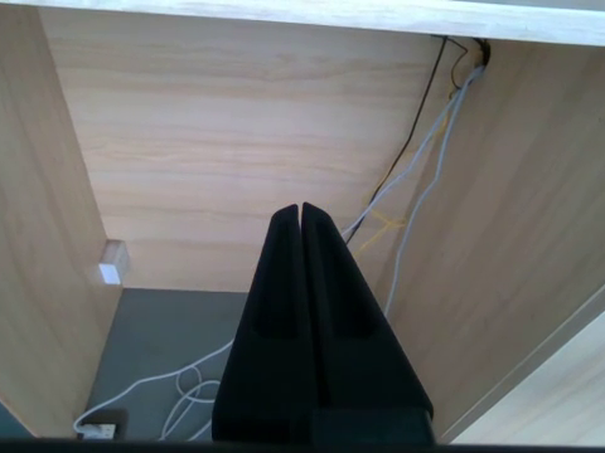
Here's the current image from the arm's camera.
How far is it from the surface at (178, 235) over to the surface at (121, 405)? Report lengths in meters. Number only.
0.414

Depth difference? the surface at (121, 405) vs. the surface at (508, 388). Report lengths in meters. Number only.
0.340

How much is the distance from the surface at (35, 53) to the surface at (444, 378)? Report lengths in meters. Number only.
0.881

